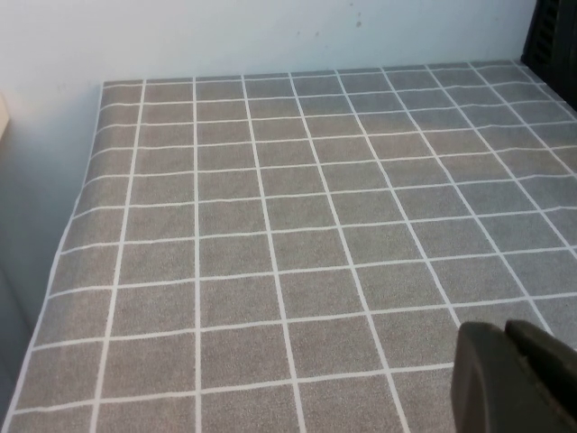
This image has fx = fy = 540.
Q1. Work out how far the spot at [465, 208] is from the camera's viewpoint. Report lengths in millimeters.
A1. 390

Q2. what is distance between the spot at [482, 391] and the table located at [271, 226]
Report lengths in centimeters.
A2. 29.0

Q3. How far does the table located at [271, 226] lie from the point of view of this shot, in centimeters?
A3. 37.3

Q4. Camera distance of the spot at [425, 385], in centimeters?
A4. 28.1

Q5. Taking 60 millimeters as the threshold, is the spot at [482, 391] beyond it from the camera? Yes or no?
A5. yes

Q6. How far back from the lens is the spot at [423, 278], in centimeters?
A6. 33.8

